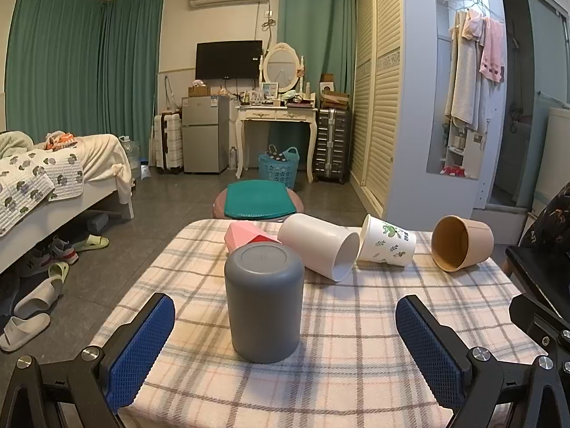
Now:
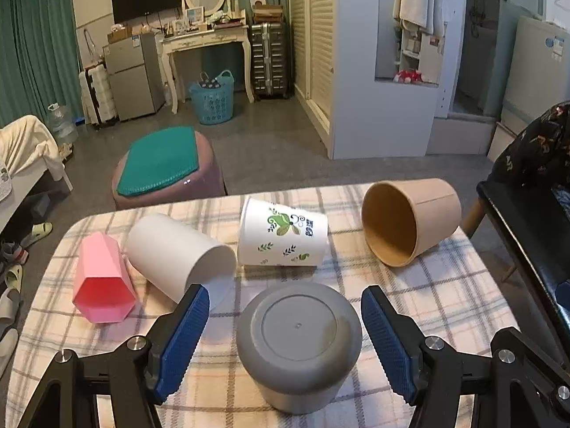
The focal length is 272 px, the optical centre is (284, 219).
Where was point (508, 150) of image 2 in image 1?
[533, 226]
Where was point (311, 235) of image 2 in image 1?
[407, 240]
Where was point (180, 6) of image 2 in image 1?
[257, 78]
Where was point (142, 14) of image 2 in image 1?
[222, 77]
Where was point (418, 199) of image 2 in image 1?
[470, 224]
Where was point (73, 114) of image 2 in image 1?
[140, 153]
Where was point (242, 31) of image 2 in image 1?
[311, 113]
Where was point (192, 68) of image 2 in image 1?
[258, 140]
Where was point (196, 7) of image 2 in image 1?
[272, 82]
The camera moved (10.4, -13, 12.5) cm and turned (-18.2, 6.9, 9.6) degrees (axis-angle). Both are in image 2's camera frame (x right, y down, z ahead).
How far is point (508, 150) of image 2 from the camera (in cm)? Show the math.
In image 1: (533, 226)
Lens distortion: too large to triangulate
Estimated depth ≈ 58.7 cm
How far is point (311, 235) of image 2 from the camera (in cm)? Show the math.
In image 1: (407, 240)
Lens distortion: too large to triangulate
Estimated depth ≈ 25.1 cm
